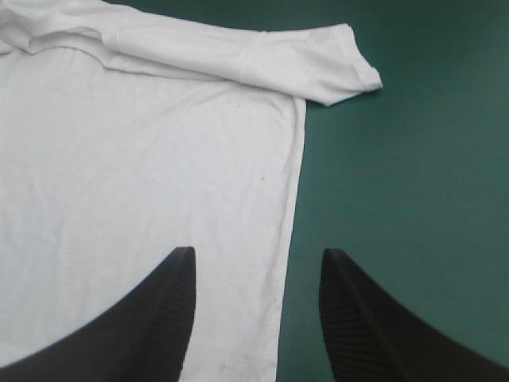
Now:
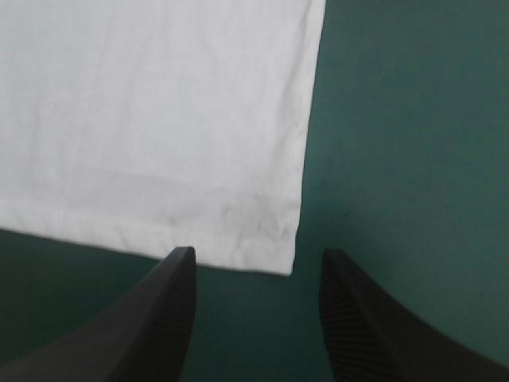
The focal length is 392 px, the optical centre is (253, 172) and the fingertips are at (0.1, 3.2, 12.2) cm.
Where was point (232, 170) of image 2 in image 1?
[229, 335]
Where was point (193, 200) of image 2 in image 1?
[199, 359]
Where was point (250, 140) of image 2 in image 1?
[242, 312]
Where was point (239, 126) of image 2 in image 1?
[235, 300]
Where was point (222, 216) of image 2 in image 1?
[219, 373]
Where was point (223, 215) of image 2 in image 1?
[220, 371]
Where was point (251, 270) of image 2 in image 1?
out of view
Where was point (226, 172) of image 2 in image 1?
[224, 337]
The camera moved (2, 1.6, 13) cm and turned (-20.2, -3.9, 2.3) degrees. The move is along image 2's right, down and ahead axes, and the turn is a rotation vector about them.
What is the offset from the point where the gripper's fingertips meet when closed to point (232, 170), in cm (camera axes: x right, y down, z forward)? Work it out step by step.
In image 1: (229, 335)
Lens distortion: small
With the camera's turn undone = (229, 335) rotated by (20.2, 3.9, -2.3) degrees = (260, 188)
Disparity in x = 260 - 232 = 28 px
Pixels from centre = 260 - 253 = 7 px
Depth = (focal length · move right - pixels from centre · move ahead) / disparity = (392 · 2 - 7 · 13) / 28 = (784 - 91) / 28 = 693 / 28 = 24.8 cm
Right of the camera = (x - centre x) · depth / focal length = (232 - 253) · 24.8 / 392 = -1.3 cm
Down from the camera = (y - centre y) · depth / focal length = (170 - 172) · 24.8 / 392 = -0.1 cm
From the fingertips = (right, down, depth) - fingertips = (-1.3, -0.1, 24.8) - (0.1, 3.2, 12.2) = (-1.4, -3.3, 12.6) cm
Between the fingers? no
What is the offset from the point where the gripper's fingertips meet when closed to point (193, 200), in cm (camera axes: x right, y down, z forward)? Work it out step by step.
In image 1: (199, 359)
Lens distortion: small
With the camera's turn undone = (199, 359) rotated by (20.2, 3.9, -2.3) degrees = (234, 209)
Disparity in x = 234 - 193 = 41 px
Pixels from centre = 234 - 253 = -19 px
Depth = (focal length · move right - pixels from centre · move ahead) / disparity = (392 · 2 - (-19) · 13) / 41 = (784 - (-247)) / 41 = 1031 / 41 = 25.1 cm
Right of the camera = (x - centre x) · depth / focal length = (193 - 253) · 25.1 / 392 = -3.8 cm
Down from the camera = (y - centre y) · depth / focal length = (200 - 172) · 25.1 / 392 = 1.8 cm
From the fingertips = (right, down, depth) - fingertips = (-3.8, 1.8, 25.1) - (0.1, 3.2, 12.2) = (-3.9, -1.4, 12.9) cm
Between the fingers? no
